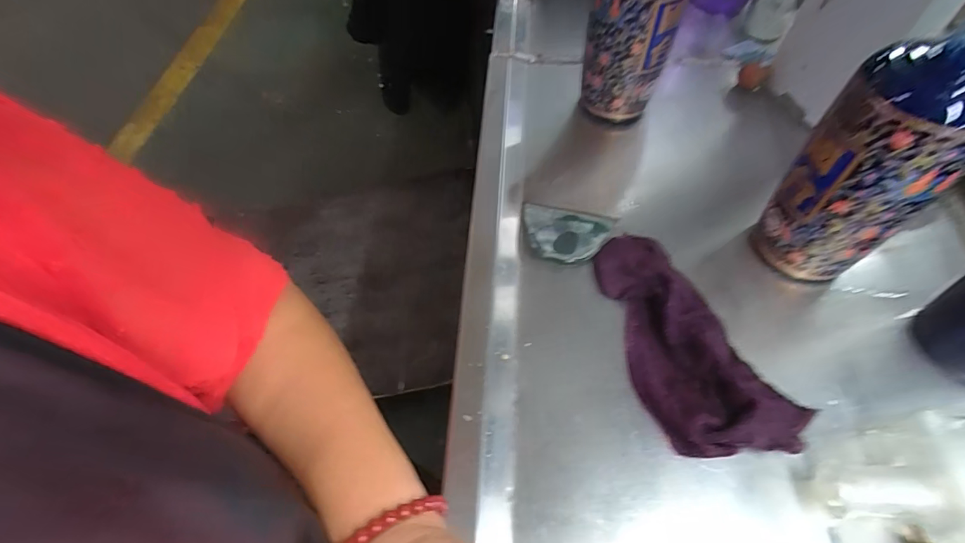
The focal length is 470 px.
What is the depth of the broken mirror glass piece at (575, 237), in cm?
40.6
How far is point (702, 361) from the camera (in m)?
0.329
